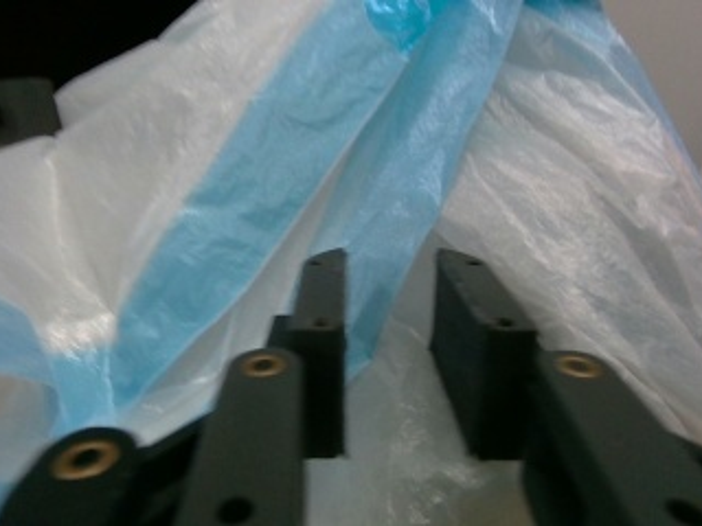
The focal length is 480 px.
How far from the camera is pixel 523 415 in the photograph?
0.075 meters

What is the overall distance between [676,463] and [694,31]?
1.761 meters

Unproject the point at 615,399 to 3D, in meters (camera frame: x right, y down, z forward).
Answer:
(0.034, 0.018, 0.061)

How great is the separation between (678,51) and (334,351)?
1.771 metres

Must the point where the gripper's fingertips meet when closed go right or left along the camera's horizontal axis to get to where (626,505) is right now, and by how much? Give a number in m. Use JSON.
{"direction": "right", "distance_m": 0.019}

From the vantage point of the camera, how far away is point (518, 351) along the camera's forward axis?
7.3 centimetres

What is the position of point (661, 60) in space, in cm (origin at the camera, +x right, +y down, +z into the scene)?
(94.3, -61.7, 143.8)

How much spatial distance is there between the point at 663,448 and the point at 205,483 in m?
0.050

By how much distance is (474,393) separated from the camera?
76mm

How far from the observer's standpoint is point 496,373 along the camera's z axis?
0.074m

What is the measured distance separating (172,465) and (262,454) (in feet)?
0.050

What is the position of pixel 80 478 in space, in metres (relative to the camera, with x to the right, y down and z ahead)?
(-0.029, 0.023, 0.051)

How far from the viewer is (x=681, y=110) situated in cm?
146.8

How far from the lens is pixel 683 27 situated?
4.503 ft

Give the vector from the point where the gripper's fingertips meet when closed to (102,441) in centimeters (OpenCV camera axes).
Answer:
(-3.8, 1.5, -5.7)

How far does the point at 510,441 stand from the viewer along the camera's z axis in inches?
3.00

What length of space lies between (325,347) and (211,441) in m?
0.023

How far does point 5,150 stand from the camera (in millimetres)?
181

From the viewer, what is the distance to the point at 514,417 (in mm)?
75

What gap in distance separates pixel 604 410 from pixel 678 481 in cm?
1.2
